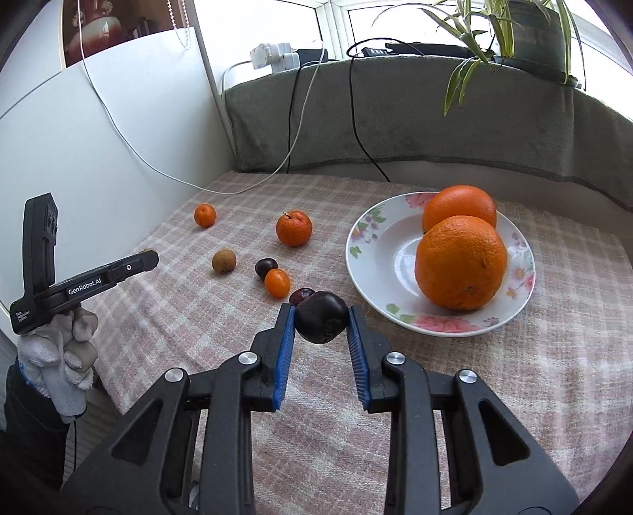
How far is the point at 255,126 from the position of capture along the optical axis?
1.488ft

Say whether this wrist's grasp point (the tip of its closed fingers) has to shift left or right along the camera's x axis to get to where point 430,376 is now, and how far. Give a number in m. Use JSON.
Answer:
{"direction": "right", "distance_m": 0.037}

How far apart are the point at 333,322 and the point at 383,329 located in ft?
0.275

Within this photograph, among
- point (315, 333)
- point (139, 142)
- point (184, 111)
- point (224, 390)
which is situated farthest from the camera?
point (184, 111)

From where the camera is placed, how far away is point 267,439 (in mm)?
128

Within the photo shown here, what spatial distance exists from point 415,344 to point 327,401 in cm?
7.8

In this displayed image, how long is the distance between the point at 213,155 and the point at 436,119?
46.2 centimetres

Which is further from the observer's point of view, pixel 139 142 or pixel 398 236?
pixel 139 142

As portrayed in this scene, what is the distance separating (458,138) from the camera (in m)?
0.288

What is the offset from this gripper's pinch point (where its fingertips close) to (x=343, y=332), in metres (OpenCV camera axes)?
(0.019, 0.029, 0.056)

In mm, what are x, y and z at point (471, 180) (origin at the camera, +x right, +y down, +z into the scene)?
(235, -107, 310)

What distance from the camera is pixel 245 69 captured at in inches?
18.16

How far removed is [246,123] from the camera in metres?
0.462

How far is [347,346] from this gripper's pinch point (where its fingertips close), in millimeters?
63

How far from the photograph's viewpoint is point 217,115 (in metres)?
0.470

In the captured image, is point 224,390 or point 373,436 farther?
point 373,436

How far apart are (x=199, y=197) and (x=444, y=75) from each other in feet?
1.616

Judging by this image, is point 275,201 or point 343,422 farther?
point 275,201

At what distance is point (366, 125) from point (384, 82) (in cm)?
8.0

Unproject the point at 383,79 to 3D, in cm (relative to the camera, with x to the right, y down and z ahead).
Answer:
(9.5, -24.9, 28.5)

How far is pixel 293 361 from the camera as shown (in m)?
0.174

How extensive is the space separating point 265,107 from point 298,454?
1.677ft

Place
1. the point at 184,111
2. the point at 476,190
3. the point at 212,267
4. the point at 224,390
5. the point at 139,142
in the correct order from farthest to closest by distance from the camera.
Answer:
the point at 184,111, the point at 139,142, the point at 212,267, the point at 476,190, the point at 224,390

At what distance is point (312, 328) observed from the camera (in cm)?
11.5

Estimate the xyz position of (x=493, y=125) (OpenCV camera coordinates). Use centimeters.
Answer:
(24.5, -17.3, 24.2)

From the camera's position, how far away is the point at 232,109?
0.445 metres

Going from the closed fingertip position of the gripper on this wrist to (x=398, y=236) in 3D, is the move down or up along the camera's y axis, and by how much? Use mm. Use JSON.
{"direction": "up", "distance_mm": 50}
